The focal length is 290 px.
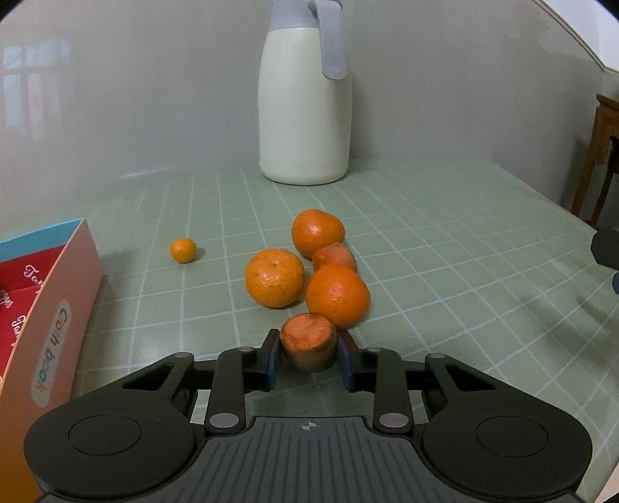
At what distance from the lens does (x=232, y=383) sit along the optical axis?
78 millimetres

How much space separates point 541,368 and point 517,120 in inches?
27.64

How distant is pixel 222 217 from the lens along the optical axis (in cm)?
30.1

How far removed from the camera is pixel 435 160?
0.515 metres

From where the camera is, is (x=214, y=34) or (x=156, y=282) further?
(x=214, y=34)

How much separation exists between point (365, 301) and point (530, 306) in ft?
0.520

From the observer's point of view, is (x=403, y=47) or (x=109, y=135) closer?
(x=109, y=135)

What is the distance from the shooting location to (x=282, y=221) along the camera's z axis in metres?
0.296

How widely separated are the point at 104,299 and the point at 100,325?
0.030 metres

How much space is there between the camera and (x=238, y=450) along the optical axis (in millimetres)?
50

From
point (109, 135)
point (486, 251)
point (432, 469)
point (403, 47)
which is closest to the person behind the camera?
point (432, 469)

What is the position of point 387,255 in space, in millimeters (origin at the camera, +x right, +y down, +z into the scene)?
(68, -11, 250)

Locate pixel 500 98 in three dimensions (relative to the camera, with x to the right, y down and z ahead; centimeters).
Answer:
(45.3, -40.3, 48.6)

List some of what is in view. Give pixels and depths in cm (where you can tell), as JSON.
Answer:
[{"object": "white jug", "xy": [306, 108], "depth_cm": 30.8}, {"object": "tiny orange", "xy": [183, 250], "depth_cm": 22.6}, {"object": "red-lined box", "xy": [50, 321]}, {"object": "green checked table", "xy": [445, 248], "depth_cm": 26.2}]

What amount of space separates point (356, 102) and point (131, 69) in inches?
15.03

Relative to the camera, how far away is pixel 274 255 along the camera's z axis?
0.185 m

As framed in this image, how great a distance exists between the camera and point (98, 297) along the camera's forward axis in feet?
0.639

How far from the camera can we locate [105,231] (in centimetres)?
28.1
